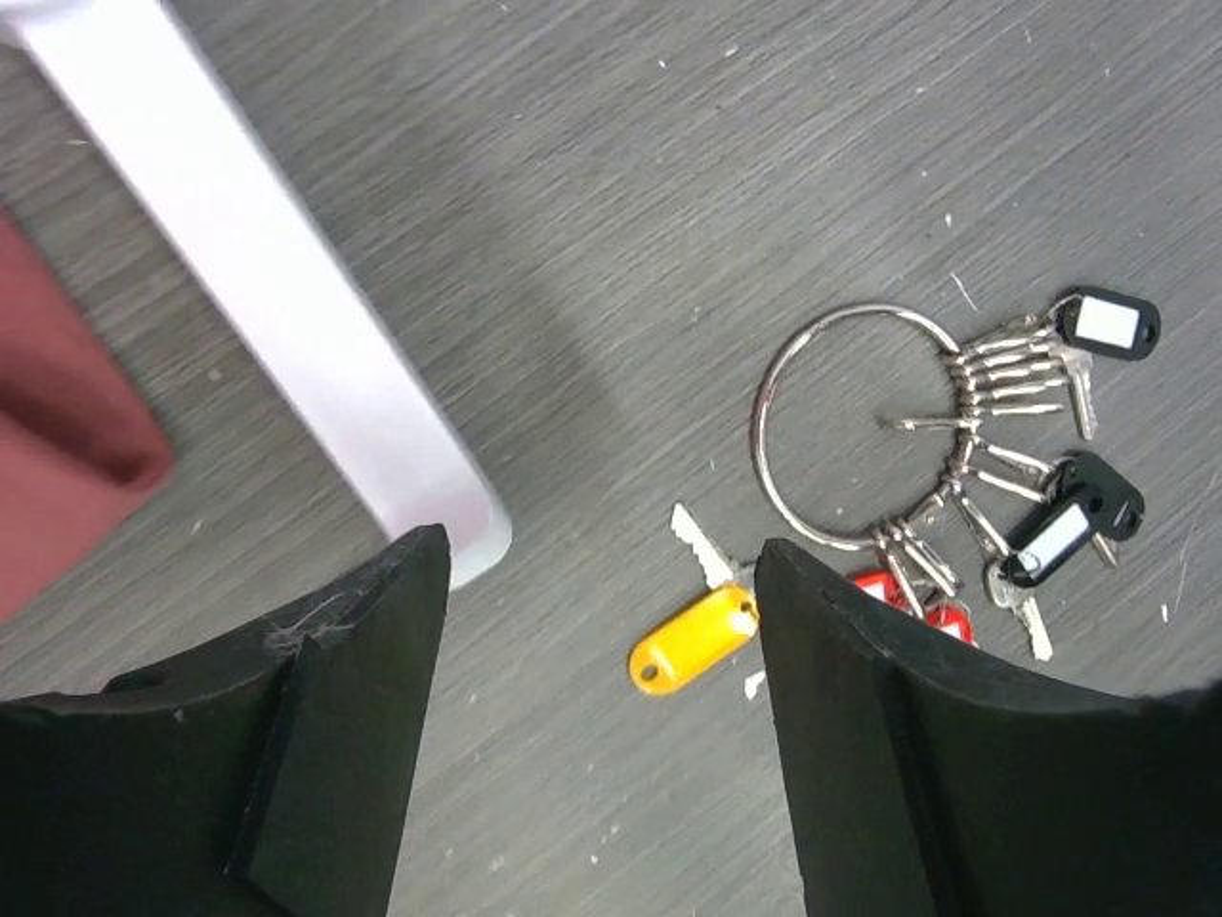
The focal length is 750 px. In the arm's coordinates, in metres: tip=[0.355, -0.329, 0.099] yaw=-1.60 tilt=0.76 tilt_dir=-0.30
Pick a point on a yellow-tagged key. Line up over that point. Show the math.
Yellow-tagged key: pixel (711, 629)
Going straight down, the gripper lands at: (537, 476)
Offset right in the picture: about 0.058 m
Offset up in the picture: about -0.053 m
Picture right, in the arm's axes = (cos(yaw), sin(yaw)) = (cos(-1.60), sin(-1.60)) = (-0.029, -1.000)
Picture up, in the arm's axes = (-sin(yaw), cos(yaw)) = (1.000, -0.029)
Move = offset right * picture right + offset up * picture up = 0.058 * (-0.029, -1.000) + (-0.053) * (1.000, -0.029) = (-0.055, -0.056) m
Goal = tip + move = (0.355, -0.329) + (-0.055, -0.056) = (0.300, -0.385) m
Length of the move = sqrt((-0.055)^2 + (-0.056)^2) = 0.078 m
Lined up before the move (within 0.02 m)? 0.078 >= 0.02, so no
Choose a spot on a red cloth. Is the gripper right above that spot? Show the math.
Red cloth: pixel (83, 444)
Going straight down, the gripper lands at: (537, 476)
Offset right in the picture: about -0.114 m
Offset up in the picture: about 0.015 m
Picture right, in the arm's axes = (cos(yaw), sin(yaw)) = (cos(-1.60), sin(-1.60)) = (-0.029, -1.000)
Picture up, in the arm's axes = (-sin(yaw), cos(yaw)) = (1.000, -0.029)
Move = offset right * picture right + offset up * picture up = -0.114 * (-0.029, -1.000) + 0.015 * (1.000, -0.029) = (0.018, 0.114) m
Goal = tip + move = (0.355, -0.329) + (0.018, 0.114) = (0.373, -0.215) m
Length of the move = sqrt(0.018^2 + 0.114^2) = 0.115 m
Lined up (within 0.02 m)? 0.115 >= 0.02, so no
